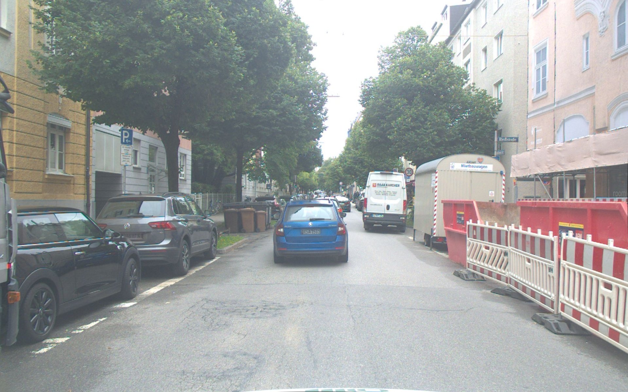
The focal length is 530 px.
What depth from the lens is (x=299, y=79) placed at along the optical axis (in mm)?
26530

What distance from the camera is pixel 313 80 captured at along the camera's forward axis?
26948 mm

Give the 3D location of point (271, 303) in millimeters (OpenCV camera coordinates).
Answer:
(-689, 1546, 7705)

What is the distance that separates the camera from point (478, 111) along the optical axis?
2952 centimetres

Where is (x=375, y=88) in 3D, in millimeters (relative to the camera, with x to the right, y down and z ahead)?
(3299, -5804, 30743)

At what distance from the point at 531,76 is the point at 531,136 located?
2.51 meters

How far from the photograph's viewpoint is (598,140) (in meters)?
15.7

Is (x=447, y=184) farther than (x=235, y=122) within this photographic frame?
No

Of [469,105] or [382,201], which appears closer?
[382,201]

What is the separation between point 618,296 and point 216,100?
15.6m

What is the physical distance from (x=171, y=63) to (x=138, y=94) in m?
2.36

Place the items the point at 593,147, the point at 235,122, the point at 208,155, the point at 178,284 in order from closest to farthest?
the point at 178,284, the point at 593,147, the point at 235,122, the point at 208,155

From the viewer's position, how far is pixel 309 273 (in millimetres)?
10700

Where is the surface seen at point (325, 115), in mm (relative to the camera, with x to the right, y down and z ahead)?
(368, -4040, 28895)

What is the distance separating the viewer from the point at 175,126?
55.2 ft

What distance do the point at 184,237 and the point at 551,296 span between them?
22.4 feet

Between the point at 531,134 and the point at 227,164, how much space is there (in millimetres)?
28288

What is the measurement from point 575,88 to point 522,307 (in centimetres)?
1369

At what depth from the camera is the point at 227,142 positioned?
89.7 feet

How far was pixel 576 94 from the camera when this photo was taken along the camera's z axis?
18791 mm

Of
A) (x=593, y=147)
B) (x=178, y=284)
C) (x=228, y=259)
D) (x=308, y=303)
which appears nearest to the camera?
(x=308, y=303)

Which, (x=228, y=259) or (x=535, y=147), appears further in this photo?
(x=535, y=147)

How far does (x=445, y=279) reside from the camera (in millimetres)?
10152
